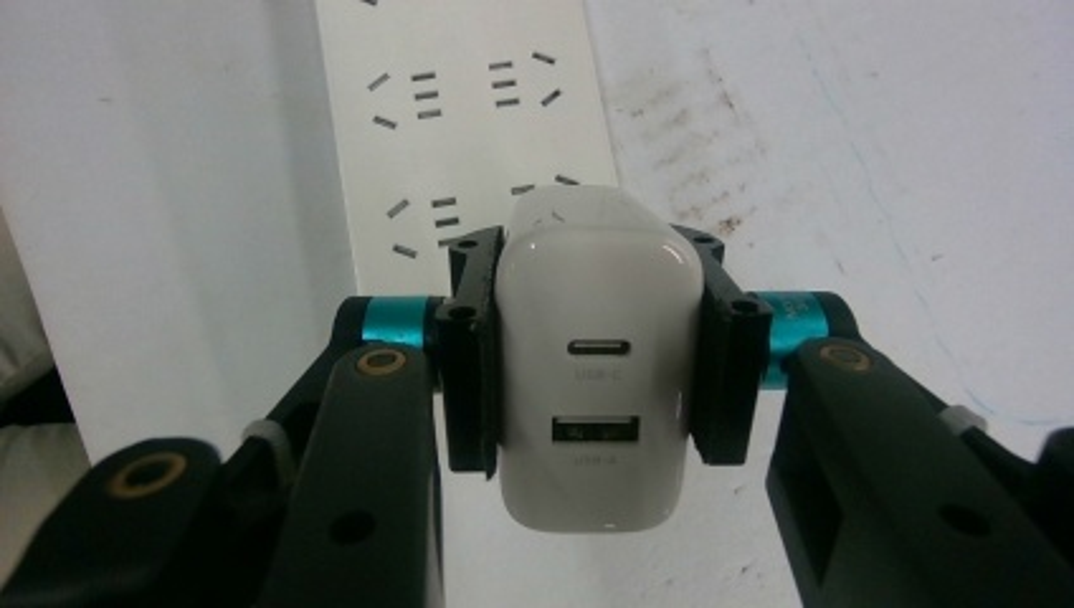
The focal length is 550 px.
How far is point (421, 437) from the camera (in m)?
0.061
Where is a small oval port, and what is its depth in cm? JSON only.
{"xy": [583, 348], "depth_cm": 9.0}
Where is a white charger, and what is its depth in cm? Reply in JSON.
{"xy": [599, 272], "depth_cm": 8.6}
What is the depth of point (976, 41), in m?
0.222
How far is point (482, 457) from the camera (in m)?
0.090
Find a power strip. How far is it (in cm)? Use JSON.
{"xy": [467, 112], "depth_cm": 17.5}
